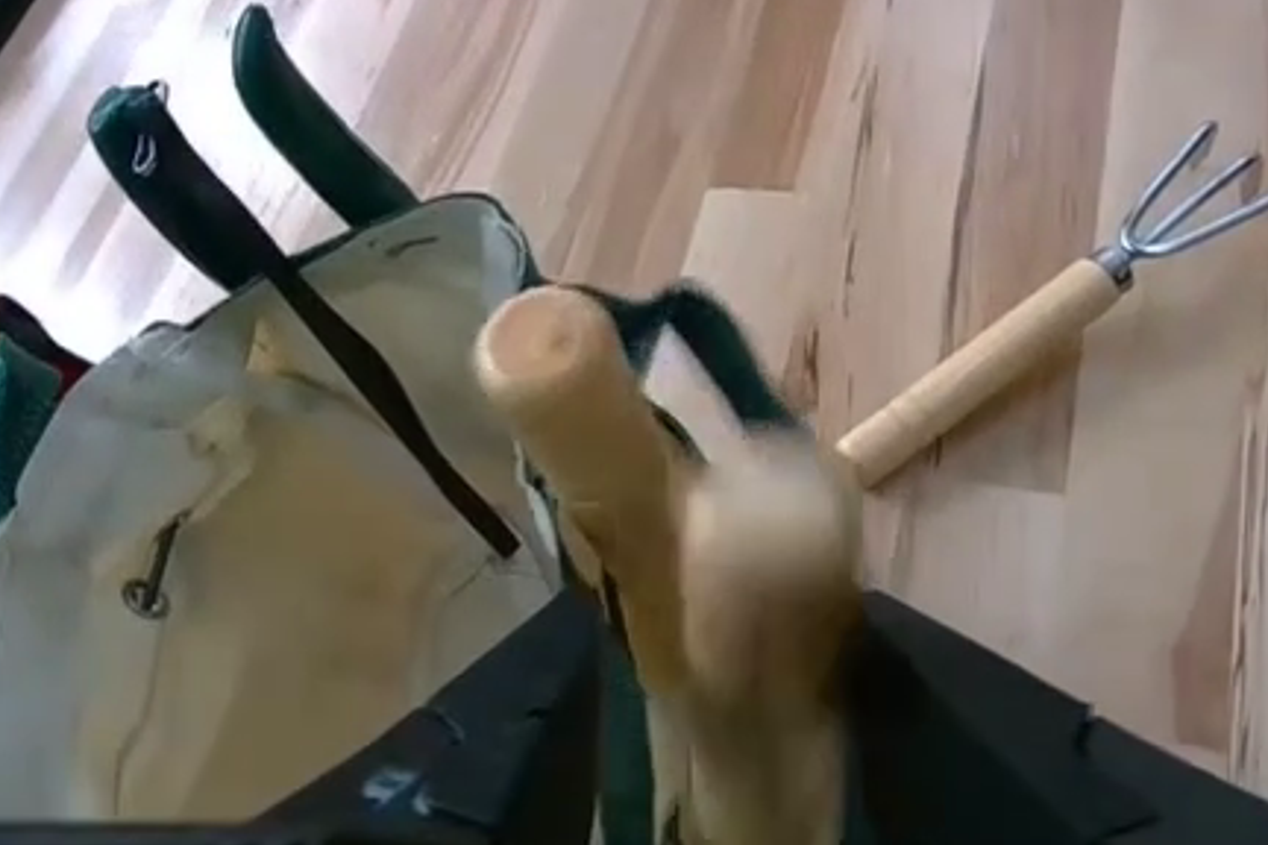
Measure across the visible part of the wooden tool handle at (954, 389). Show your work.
True span: about 9.3 cm
Endpoints: (854, 464), (1108, 275)
Apparent span = sqrt((1108 - 854)^2 + (464 - 275)^2) = 317 px
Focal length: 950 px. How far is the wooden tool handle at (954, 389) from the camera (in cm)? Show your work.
Distance from the camera = focal length * true span / apparent span = 950 * 9.3 / 317 = 27.9 cm
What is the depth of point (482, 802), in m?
0.062
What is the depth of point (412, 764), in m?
0.066
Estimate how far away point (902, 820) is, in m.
0.087
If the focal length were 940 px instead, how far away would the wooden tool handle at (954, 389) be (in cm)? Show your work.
Distance from the camera = focal length * true span / apparent span = 940 * 9.3 / 317 = 27.6 cm
